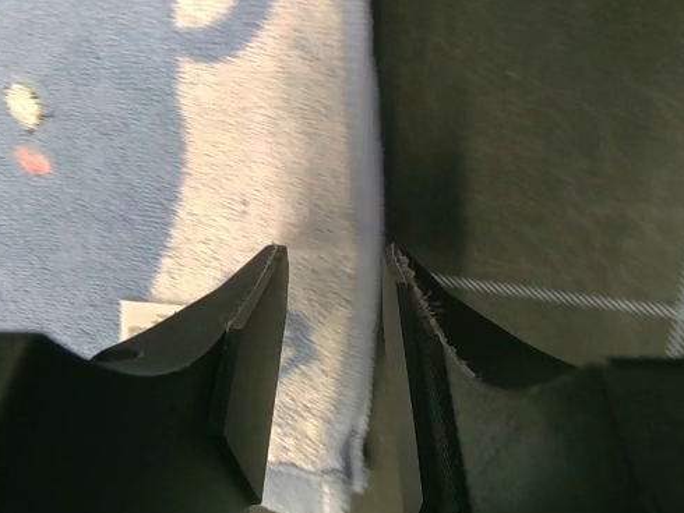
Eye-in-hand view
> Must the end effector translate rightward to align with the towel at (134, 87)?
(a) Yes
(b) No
(b) No
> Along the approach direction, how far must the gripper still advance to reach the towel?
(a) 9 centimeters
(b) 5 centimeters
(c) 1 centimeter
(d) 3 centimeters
(b) 5 centimeters
